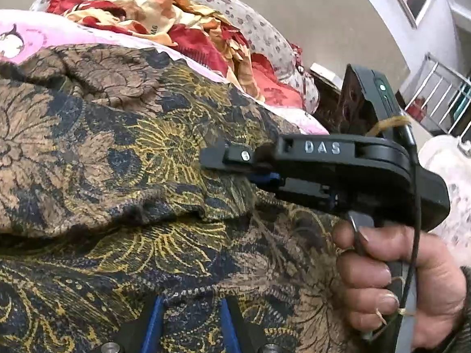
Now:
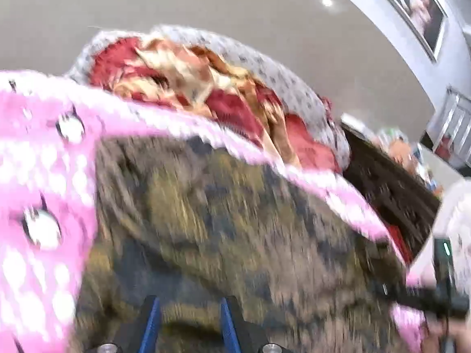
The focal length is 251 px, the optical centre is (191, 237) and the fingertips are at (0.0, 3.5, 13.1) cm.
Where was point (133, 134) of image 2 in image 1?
[77, 43]
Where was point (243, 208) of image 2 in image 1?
[206, 118]
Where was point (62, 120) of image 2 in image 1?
[0, 39]
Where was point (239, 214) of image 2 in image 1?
[202, 125]
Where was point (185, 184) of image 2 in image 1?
[136, 91]
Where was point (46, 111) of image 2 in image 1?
out of view
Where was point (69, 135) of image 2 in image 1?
[6, 50]
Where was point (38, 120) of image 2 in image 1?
out of view
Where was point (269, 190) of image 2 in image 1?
[236, 106]
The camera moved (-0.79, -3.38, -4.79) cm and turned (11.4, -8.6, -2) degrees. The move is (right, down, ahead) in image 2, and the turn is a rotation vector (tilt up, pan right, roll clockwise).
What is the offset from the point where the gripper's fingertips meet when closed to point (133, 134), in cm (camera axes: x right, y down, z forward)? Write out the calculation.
Same point in image 1: (77, 43)
Lens distortion: too large to triangulate
Depth by eye ~ 26.1 cm
Right of the camera ~ -6.6 cm
Down from the camera ~ -11.7 cm
Offset = (right, down, depth) - fingertips = (-6.6, -11.7, 26.1) - (0.0, 3.5, 13.1) = (-6.6, -15.2, 13.0) cm
Is that point where the fingertips would close? no
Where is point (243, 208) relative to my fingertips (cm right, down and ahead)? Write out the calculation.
Same point in image 1: (206, 118)
Lens distortion: too large to triangulate
Depth by eye ~ 28.5 cm
Right of the camera = (x - centre x) * depth / focal length = (243 - 191) * 28.5 / 251 = 5.9 cm
Down from the camera = (y - centre y) * depth / focal length = (208 - 237) * 28.5 / 251 = -3.3 cm
Offset = (right, down, depth) - fingertips = (5.9, -3.3, 28.5) - (0.0, 3.5, 13.1) = (5.9, -6.8, 15.4) cm
Is that point where the fingertips would close? no
